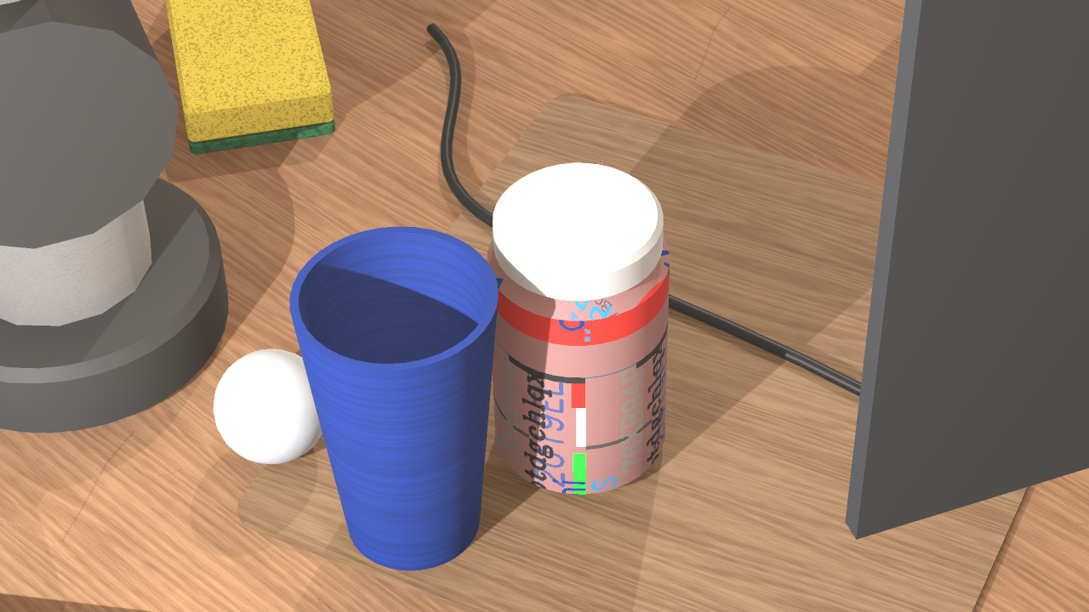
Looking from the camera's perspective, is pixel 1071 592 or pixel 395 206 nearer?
pixel 1071 592

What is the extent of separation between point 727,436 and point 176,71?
332 mm

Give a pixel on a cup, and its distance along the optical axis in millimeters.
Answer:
(407, 410), 729 millimeters

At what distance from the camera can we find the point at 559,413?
0.786 metres

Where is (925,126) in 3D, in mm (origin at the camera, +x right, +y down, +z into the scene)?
(102, -48, 598)

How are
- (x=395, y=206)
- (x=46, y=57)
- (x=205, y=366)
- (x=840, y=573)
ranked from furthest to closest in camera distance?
(x=395, y=206) → (x=205, y=366) → (x=840, y=573) → (x=46, y=57)

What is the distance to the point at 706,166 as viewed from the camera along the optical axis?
956 mm

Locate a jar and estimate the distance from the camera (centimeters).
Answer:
(579,327), 75.6 centimeters

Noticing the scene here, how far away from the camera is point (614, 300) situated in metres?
0.755

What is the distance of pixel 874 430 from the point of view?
679 millimetres

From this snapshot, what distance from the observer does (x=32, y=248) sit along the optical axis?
79.6 cm

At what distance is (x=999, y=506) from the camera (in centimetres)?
81.5

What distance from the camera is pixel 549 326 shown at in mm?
758

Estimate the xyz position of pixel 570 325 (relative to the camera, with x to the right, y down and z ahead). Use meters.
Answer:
(0.009, 0.006, 0.755)

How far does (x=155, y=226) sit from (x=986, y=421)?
0.355 meters

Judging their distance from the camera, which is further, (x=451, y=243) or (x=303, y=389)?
(x=303, y=389)

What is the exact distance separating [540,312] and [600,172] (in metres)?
0.057

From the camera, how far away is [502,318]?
77.3 cm
